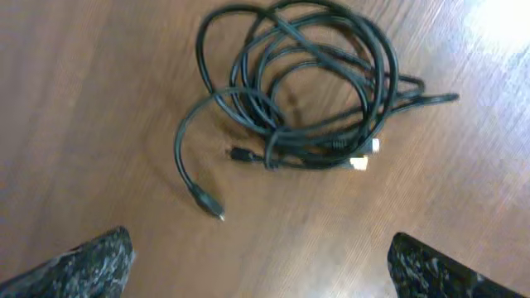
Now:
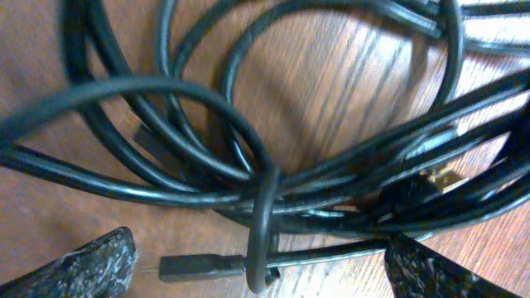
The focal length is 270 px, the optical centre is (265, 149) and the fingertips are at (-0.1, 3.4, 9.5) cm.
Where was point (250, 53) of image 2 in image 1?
[285, 80]
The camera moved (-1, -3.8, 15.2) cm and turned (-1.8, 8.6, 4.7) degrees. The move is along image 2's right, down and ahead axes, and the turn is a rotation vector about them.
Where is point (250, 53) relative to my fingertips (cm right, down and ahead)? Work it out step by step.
Same point in image 1: (285, 80)
Lens distortion: small, but there's too little parallax to triangulate reliably
Depth ≈ 11.1 cm
Right of the camera = (x - centre x) × depth / focal length = (250 - 265) × 11.1 / 270 = -0.6 cm
Down from the camera = (y - centre y) × depth / focal length = (53 - 149) × 11.1 / 270 = -3.9 cm
From the fingertips = (right, down, depth) - fingertips = (-0.6, -3.9, 11.1) - (-0.1, 3.4, 9.5) = (-0.5, -7.3, 1.6) cm
Between the fingers? no
